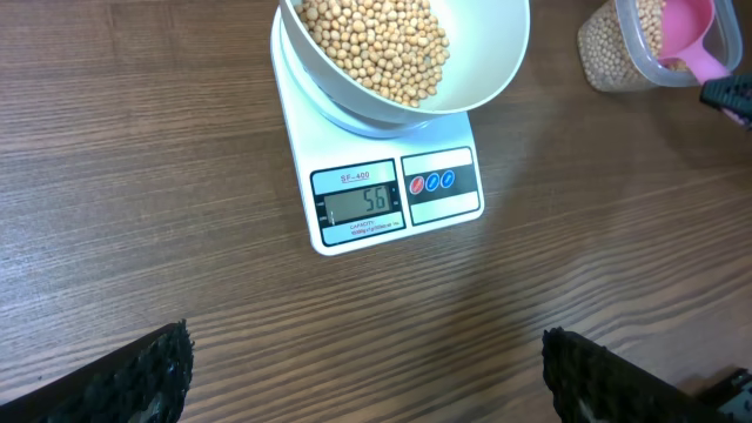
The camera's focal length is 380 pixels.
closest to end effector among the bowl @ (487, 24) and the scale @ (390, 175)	the scale
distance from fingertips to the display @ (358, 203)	19 centimetres
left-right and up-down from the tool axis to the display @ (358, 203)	left: 1 centimetre / down: 5 centimetres
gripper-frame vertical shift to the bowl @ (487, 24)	up: 7 centimetres
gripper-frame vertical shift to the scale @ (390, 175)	down: 3 centimetres
